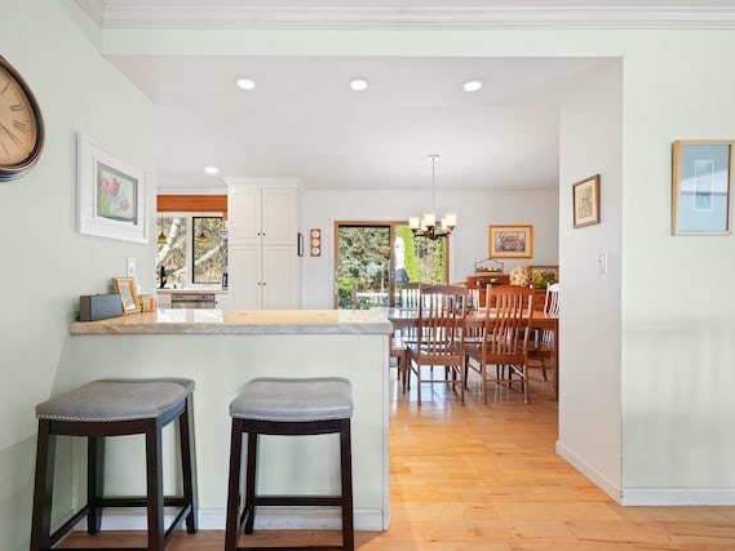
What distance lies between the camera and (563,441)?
2360mm

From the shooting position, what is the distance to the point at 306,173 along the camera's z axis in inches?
183

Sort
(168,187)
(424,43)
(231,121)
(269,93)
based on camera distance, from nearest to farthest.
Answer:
(424,43)
(269,93)
(231,121)
(168,187)

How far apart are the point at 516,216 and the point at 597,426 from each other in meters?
4.12

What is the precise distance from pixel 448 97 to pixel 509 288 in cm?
165

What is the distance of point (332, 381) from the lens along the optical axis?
1.55 meters

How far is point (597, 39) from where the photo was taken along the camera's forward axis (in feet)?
6.27

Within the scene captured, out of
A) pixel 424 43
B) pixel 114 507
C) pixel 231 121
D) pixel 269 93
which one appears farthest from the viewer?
pixel 231 121

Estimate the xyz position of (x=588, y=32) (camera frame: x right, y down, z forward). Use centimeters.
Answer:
(110, -121, 191)

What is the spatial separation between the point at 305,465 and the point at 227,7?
2192 mm

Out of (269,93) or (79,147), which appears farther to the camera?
(269,93)

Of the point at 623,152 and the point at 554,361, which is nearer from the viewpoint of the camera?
the point at 623,152

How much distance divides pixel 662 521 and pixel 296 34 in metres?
2.89

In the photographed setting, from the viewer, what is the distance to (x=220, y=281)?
217 inches

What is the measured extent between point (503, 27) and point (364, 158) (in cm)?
217

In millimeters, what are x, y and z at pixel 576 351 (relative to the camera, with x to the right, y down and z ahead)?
(1214, 443, 2237)

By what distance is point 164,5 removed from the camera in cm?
182

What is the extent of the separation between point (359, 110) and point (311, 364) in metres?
1.94

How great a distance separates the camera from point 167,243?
5466 mm

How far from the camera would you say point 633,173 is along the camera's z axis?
1.90 metres

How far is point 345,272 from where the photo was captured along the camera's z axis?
5.62 metres

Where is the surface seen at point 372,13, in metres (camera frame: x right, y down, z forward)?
(0.02, -1.29, 1.87)

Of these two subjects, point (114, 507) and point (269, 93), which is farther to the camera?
point (269, 93)
